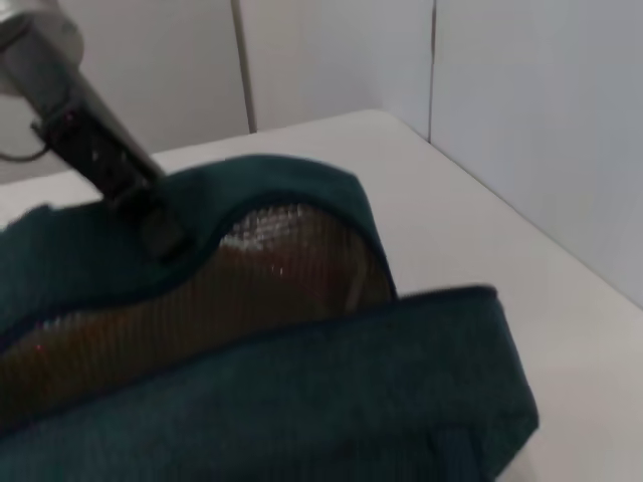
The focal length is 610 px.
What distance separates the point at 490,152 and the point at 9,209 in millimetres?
516

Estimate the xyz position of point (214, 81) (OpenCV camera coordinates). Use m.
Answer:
(-0.261, -0.371, 1.404)

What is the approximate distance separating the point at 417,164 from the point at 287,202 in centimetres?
43.6

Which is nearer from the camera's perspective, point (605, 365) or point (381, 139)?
point (605, 365)

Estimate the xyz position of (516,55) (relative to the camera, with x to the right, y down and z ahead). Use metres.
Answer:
(0.157, -0.156, 0.510)

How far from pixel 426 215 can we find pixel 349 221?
33.1cm

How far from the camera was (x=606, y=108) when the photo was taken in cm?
44.1

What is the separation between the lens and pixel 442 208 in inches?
23.94

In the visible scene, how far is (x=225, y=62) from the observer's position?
4.520 ft

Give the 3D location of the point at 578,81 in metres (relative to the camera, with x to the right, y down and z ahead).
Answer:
(0.186, -0.120, 0.457)

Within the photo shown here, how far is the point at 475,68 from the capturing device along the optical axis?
572mm

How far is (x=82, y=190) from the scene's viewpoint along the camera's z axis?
70.6 centimetres

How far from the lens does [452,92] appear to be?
62.4cm

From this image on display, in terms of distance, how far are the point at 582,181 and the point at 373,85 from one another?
0.386m

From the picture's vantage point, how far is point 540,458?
1.202ft

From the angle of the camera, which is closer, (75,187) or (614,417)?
(614,417)

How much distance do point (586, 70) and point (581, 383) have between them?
0.223 m

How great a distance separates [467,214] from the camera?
596 mm

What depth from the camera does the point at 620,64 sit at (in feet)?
1.368

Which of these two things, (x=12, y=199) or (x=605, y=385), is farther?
(x=12, y=199)

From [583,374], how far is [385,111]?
1.580 ft
